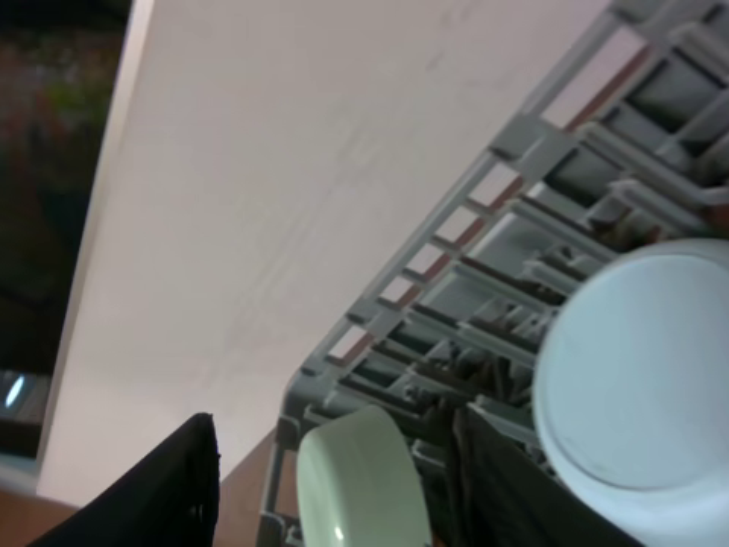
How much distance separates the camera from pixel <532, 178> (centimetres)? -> 33.5 cm.
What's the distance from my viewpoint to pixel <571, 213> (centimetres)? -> 34.3 cm.
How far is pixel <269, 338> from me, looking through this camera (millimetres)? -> 666 mm.
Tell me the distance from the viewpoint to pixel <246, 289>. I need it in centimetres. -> 60.6 cm.
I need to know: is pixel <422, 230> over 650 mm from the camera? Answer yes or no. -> No.
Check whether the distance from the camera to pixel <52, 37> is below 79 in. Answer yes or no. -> Yes.
